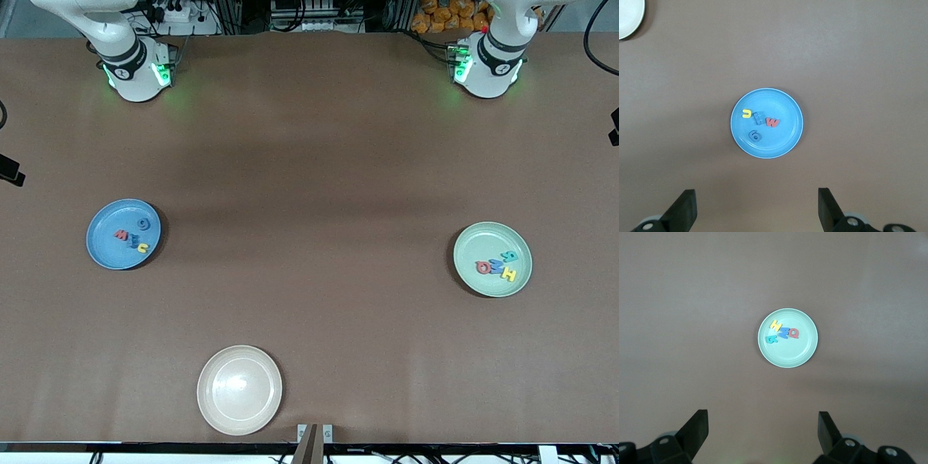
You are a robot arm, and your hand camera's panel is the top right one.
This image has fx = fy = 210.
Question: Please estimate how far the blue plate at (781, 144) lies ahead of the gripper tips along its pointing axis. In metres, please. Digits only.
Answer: 0.422

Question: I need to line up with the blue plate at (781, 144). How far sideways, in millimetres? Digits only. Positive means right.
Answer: 43

